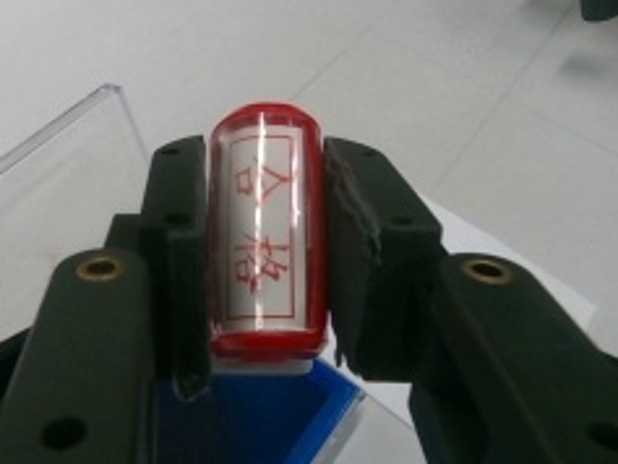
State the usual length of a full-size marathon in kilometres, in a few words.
About 42.2 kilometres
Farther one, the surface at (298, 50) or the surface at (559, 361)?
The surface at (298, 50).
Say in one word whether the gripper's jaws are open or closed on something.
Closed
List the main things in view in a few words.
Red and white cylinder, dark gripper, blue container, clear plastic piece
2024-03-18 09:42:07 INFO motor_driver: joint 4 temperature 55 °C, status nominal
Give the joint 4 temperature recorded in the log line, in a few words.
55 °C
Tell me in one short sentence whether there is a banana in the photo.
No, there is no banana in the photo.
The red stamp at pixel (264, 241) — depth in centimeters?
10.3 cm.
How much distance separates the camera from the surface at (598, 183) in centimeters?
32.1 cm.
